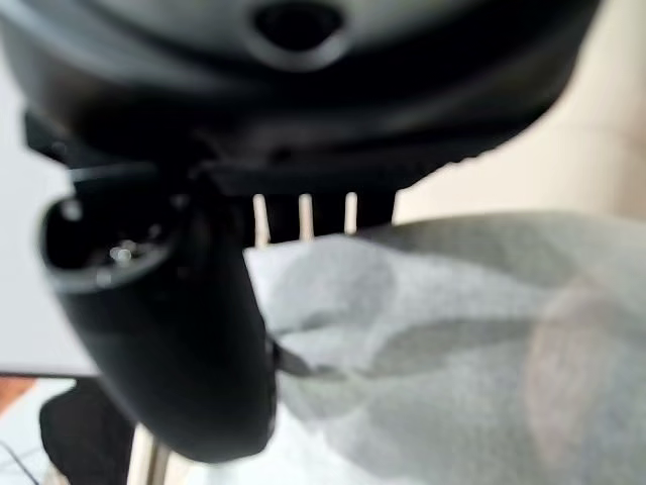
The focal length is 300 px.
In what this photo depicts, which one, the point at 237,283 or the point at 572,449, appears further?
the point at 572,449

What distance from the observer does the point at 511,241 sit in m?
0.104

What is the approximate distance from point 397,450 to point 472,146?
0.310 feet

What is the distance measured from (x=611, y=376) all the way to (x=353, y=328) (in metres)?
0.080

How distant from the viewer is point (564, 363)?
9.5 centimetres

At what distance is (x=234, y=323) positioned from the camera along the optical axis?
66 millimetres

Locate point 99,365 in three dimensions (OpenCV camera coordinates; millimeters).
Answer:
(-45, 23, 62)

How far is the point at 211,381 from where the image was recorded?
6.8 centimetres

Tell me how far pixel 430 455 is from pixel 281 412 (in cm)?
5.1

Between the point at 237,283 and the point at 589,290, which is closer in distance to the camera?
the point at 237,283

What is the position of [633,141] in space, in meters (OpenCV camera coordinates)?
(0.308, -0.110, 0.297)

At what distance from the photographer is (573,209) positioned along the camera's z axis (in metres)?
0.322

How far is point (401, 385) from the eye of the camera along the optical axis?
0.099 m

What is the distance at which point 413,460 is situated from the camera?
9.9 centimetres

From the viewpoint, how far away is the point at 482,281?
0.101 metres

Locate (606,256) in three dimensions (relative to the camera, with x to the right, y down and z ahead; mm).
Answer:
(94, 1, 101)

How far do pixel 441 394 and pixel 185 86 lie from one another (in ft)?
0.340

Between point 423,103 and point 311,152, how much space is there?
2.1 centimetres

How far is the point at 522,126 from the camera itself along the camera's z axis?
61 millimetres

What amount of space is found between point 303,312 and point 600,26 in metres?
0.440

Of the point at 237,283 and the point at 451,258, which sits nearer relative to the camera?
the point at 237,283
